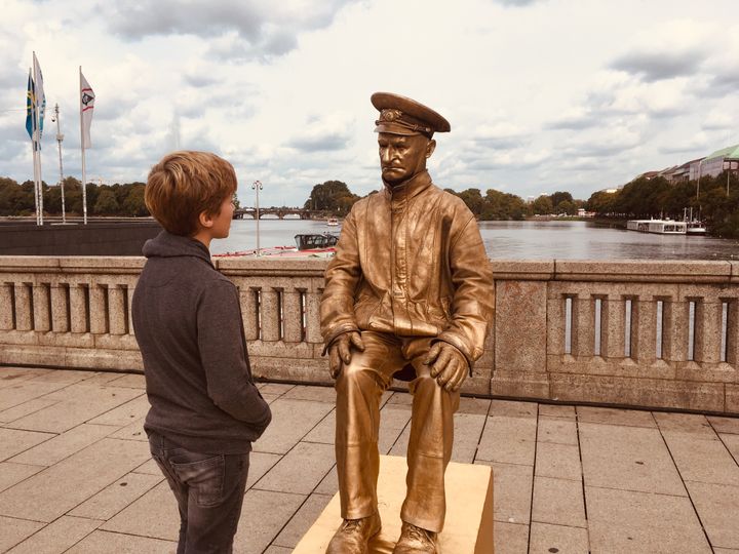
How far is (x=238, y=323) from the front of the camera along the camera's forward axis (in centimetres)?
228

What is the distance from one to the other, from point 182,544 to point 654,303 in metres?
5.00

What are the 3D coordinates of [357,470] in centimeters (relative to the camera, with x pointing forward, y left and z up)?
(295, 5, -88)

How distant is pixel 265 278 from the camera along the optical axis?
7168mm

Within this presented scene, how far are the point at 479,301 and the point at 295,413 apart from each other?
3323 millimetres

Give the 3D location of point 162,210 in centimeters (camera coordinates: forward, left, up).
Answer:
(228, 72, 23)

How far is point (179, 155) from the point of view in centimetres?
228

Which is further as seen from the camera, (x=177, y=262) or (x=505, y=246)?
(x=505, y=246)

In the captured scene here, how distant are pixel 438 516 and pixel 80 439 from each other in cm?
373

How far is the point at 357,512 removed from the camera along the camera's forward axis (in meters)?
2.92

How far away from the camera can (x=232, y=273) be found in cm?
725

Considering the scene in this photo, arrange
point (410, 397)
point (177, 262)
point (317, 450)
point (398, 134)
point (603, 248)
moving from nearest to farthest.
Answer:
point (177, 262) → point (398, 134) → point (317, 450) → point (410, 397) → point (603, 248)

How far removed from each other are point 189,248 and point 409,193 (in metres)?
1.45

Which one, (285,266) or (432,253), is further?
(285,266)

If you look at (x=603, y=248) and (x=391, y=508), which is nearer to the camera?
(x=391, y=508)

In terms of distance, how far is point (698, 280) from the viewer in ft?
19.6

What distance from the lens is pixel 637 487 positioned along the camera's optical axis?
443 cm

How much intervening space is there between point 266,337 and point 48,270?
9.27ft

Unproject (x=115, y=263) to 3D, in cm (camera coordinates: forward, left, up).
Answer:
(754, 294, 16)

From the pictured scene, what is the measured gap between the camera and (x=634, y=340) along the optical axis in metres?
6.21

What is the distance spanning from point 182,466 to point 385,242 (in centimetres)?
158

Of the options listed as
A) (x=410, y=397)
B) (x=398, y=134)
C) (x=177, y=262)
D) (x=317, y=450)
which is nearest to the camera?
(x=177, y=262)

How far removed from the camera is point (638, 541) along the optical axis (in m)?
3.74
